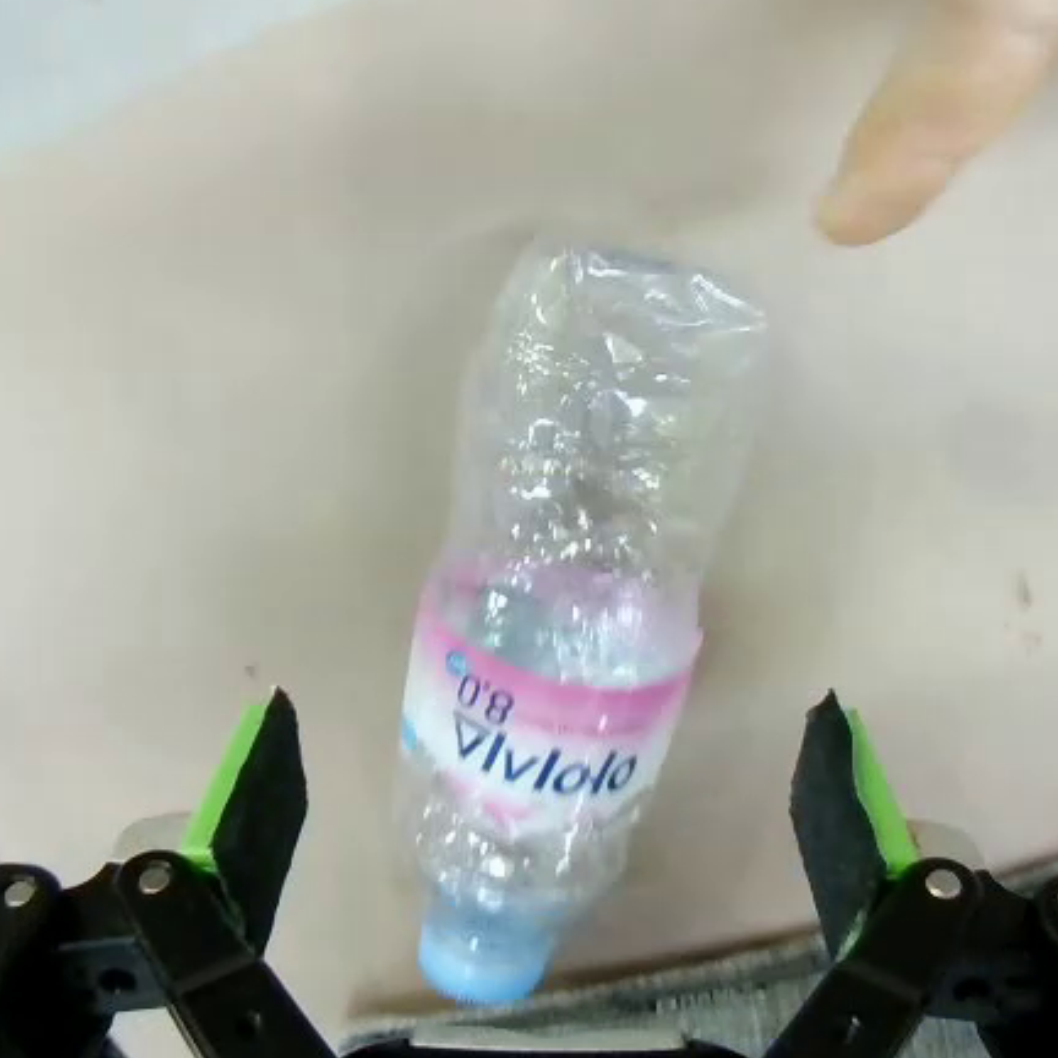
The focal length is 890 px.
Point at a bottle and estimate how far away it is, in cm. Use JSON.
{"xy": [611, 378], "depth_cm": 14.4}
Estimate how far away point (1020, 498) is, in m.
0.179
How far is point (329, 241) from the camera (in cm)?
18.6
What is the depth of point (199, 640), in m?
0.216
